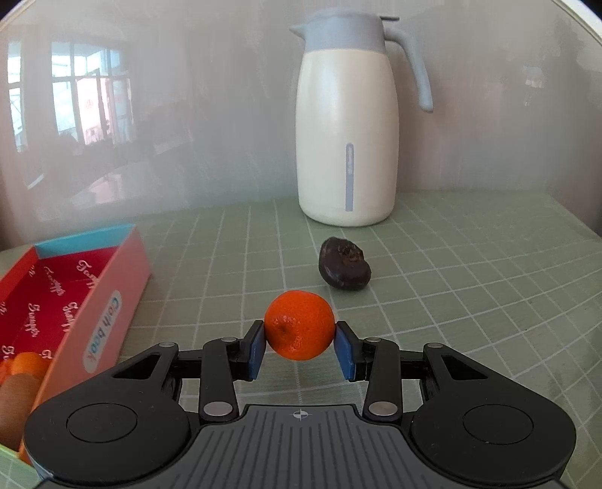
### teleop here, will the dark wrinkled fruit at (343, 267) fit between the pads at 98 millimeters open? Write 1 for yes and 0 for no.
1

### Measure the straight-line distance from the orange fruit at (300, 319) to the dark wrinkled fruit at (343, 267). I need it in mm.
113 millimeters

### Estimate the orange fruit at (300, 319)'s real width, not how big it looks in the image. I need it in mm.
33 millimeters

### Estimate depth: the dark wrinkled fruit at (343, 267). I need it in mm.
232 millimeters

